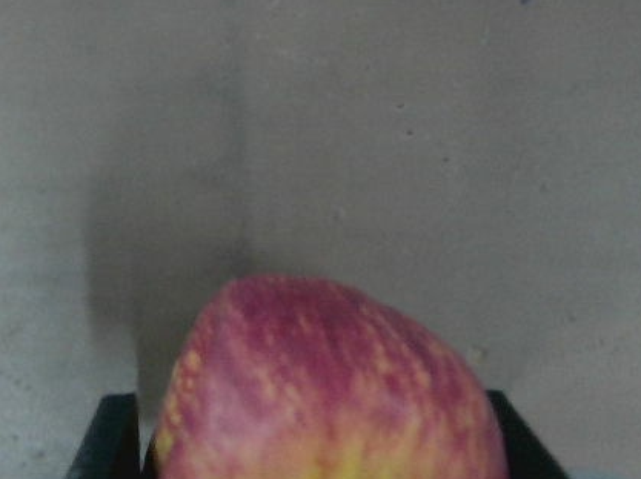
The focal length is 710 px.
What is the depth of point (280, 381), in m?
0.10
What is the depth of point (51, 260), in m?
0.15
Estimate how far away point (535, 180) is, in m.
0.15
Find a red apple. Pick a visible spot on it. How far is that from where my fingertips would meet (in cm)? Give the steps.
Where the fingertips would meet: at (300, 424), depth ≈ 16.0 cm
Red apple: at (322, 416), depth ≈ 9.4 cm
Ahead = object depth - fingertip depth = 9.4 - 16.0 = -6.6 cm
Right of the fingertips ≈ -0.2 cm
Down from the fingertips ≈ -2.5 cm
Straight-line distance = √(ahead² + right² + down²) = √((-6.6)² + (-0.2)² + (-2.5)²) = 7.1 cm
